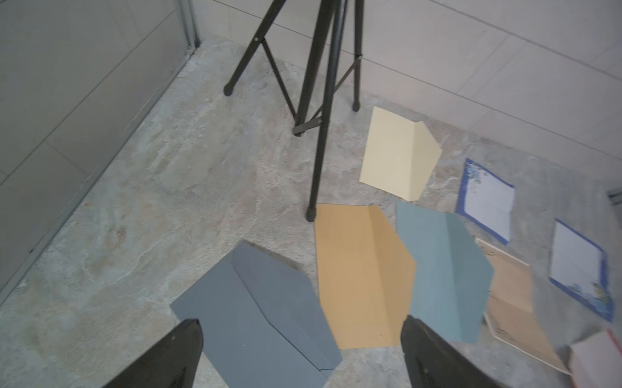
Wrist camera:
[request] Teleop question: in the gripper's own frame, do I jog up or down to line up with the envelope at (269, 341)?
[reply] You'd move down.
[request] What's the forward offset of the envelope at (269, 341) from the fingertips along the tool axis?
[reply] Something like 12.3 centimetres.
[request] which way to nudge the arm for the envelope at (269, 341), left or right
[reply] Pretty sure it's left.
